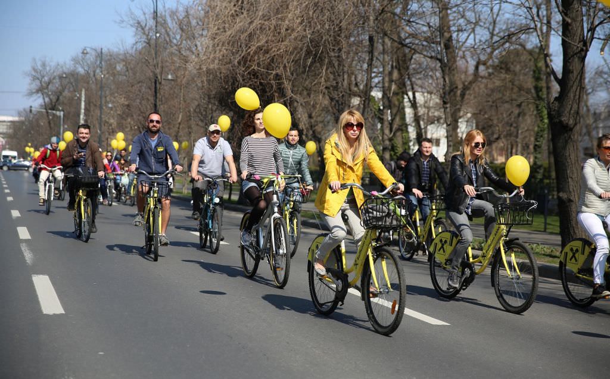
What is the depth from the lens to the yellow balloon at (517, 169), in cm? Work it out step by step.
Opposite edges: (517, 155), (517, 186)
Actual span across the view ≈ 33.9 cm
Span in the image = 186 − 155 = 31 px
Focal length ≈ 690 px
Distance from the camera = focal length × actual span / span in the image = 690 × 33.9 / 31 = 754.5 cm
